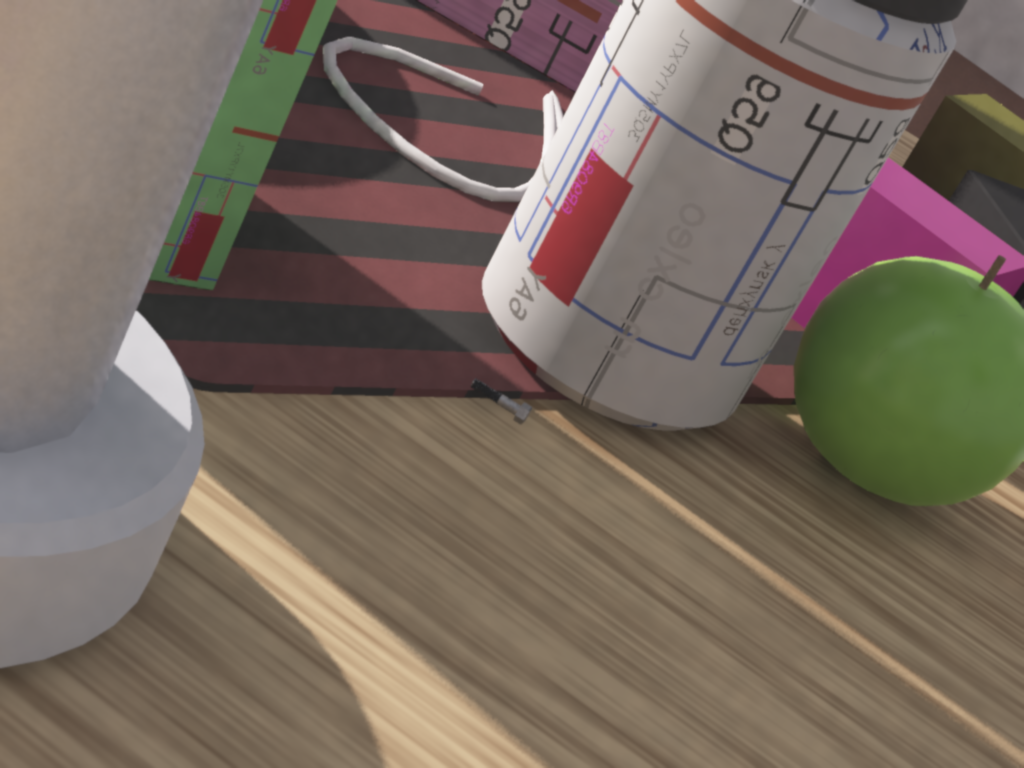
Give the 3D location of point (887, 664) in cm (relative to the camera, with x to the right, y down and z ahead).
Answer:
(9.4, 7.0, 49.2)

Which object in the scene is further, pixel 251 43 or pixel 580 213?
pixel 580 213

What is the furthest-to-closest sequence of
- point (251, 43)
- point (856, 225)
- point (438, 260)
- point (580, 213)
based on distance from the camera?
point (856, 225), point (438, 260), point (580, 213), point (251, 43)

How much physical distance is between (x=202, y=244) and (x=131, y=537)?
14.2 centimetres

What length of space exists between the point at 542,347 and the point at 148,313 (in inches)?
4.21

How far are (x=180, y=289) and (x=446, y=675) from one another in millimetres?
131

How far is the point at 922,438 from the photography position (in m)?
0.528

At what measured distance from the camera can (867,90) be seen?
0.477 metres

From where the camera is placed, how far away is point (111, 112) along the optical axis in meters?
0.315

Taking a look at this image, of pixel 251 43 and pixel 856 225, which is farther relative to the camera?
pixel 856 225

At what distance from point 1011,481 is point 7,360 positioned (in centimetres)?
36.9

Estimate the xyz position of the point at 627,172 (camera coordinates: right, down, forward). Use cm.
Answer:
(2.9, -5.3, 49.5)

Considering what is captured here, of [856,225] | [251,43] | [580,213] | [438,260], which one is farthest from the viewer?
[856,225]

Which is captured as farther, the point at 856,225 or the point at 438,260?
the point at 856,225

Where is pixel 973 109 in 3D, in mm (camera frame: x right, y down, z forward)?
(170, -101, 729)

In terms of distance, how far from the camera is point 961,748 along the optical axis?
18.71 inches

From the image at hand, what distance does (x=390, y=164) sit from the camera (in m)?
0.599

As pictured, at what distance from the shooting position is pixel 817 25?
46.6 centimetres

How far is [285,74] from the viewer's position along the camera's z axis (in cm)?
46.0

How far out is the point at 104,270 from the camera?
0.337 metres

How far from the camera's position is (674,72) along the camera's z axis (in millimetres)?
483

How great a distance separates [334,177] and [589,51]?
0.168m

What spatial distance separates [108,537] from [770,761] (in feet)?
0.544
